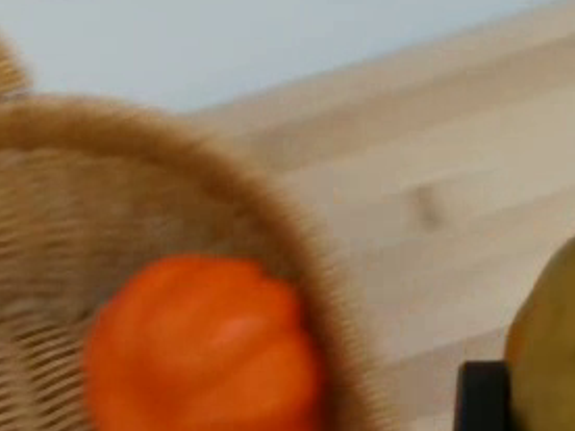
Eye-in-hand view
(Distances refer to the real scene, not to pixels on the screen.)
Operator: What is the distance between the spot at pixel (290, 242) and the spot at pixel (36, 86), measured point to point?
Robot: 213 mm.
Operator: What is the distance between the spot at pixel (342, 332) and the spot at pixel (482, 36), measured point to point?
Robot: 200 mm.
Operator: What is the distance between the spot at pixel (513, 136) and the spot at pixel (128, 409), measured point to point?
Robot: 198 mm.
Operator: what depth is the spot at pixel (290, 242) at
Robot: 412 mm.
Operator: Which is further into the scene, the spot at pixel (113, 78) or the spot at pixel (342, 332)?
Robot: The spot at pixel (113, 78).
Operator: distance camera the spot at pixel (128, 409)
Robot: 398 mm.
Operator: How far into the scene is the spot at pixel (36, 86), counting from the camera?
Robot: 581 mm.
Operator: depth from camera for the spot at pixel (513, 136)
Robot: 504 mm.
